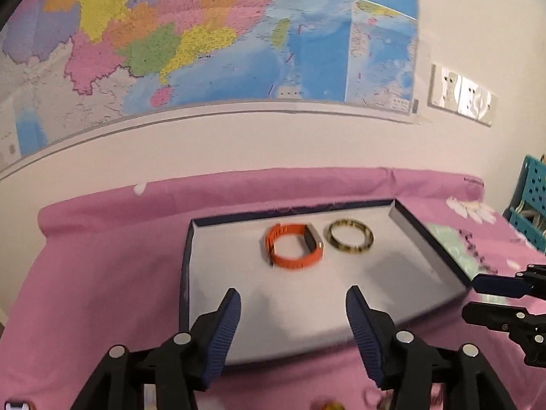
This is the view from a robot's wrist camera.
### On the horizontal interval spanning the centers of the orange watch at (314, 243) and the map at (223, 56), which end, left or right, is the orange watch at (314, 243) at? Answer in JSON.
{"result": "right"}

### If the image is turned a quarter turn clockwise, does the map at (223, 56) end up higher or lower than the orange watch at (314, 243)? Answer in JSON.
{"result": "higher"}

